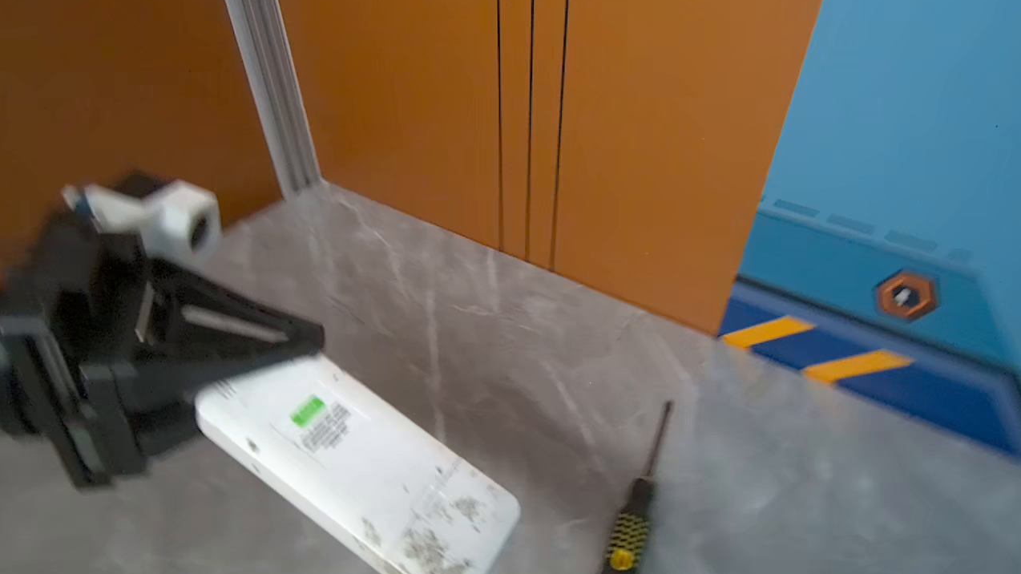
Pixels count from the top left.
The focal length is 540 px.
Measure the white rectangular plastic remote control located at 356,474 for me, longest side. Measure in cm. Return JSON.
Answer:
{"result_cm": 13.0}
